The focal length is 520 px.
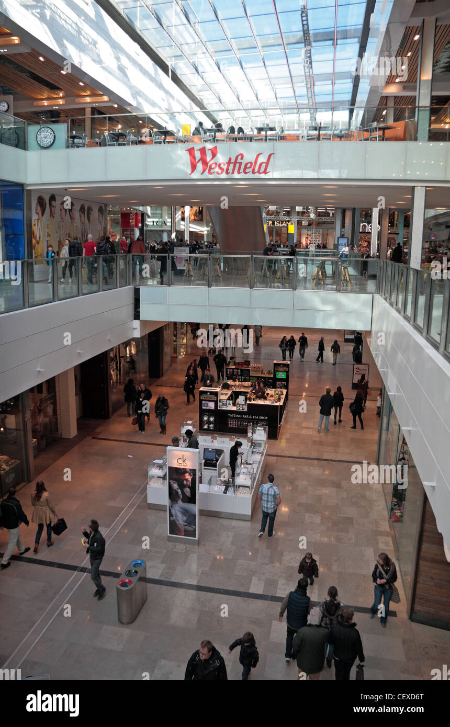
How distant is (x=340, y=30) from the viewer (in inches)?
678

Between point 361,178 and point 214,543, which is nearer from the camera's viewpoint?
point 214,543

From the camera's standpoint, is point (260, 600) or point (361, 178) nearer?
point (260, 600)

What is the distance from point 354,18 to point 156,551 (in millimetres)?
16345

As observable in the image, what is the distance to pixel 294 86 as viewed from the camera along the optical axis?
25188 millimetres

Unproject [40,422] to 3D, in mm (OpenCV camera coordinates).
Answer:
(-5072, 1619, 14344)

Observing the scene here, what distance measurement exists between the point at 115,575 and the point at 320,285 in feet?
33.2

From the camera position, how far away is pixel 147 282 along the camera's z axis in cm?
1691

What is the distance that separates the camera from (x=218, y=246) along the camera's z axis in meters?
29.0

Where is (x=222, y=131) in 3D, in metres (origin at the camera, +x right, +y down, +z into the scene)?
(-0.07, -6.61, 14.86)

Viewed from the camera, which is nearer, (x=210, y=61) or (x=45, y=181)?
(x=45, y=181)

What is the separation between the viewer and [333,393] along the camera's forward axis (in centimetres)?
2091

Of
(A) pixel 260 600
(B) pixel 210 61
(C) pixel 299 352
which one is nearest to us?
(A) pixel 260 600

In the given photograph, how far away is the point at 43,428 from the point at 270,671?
31.9 ft

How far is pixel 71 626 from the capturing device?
791 cm

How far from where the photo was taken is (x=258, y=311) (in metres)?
16.1

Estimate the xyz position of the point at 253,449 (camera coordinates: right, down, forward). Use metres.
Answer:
(0.73, 2.20, 13.31)

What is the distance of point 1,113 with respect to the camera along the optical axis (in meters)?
14.1

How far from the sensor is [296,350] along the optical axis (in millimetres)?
30078

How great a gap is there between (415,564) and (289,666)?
2534mm

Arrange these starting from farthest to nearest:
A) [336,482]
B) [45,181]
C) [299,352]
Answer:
[299,352] > [45,181] > [336,482]

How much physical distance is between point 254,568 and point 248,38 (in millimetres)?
18141

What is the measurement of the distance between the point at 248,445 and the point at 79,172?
9.46 meters
